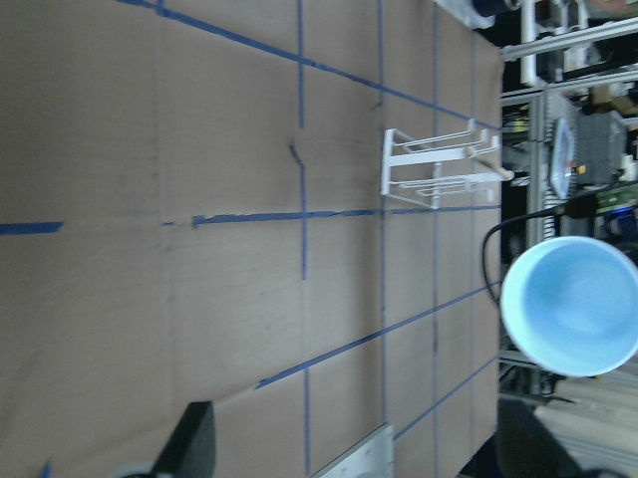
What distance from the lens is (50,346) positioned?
444 millimetres

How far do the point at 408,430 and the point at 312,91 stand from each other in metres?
0.748

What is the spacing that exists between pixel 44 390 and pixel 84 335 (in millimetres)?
61

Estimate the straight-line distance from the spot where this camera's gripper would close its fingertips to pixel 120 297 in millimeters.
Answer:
408

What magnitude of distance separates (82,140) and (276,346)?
15.15 inches

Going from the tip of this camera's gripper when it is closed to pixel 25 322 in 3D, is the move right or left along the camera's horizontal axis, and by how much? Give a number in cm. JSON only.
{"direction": "left", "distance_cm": 28.8}

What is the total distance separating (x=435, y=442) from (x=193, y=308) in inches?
32.20

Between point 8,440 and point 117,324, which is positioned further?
point 117,324

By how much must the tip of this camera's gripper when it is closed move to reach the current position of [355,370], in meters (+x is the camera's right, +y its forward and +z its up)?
(0.048, 0.694, -0.187)

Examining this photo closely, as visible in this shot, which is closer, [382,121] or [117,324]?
[117,324]

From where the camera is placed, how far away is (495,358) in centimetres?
147.6

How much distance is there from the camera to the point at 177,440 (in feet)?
0.394

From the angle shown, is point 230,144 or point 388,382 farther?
point 388,382

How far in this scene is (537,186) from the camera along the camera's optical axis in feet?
6.195

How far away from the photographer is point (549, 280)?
1.127ft

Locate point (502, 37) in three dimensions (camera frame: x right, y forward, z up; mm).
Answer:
(566, 1448, 635)

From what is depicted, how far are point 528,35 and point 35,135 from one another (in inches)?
67.26

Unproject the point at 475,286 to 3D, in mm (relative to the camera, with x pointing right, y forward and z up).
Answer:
(434, 1318, -136)

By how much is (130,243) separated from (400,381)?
26.91 inches

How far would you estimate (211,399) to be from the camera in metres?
0.597

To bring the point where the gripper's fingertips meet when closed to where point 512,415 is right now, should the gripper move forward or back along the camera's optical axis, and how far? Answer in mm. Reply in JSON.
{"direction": "back", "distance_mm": 27}

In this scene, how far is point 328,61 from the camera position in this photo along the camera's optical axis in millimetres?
768

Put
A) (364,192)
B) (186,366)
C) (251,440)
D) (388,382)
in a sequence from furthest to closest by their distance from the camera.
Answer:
(388,382)
(364,192)
(251,440)
(186,366)

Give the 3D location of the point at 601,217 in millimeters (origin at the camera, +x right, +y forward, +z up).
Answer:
(270, 446, 21)

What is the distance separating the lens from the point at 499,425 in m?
0.144

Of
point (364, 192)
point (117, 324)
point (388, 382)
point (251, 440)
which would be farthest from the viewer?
point (388, 382)

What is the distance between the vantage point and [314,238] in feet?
2.468
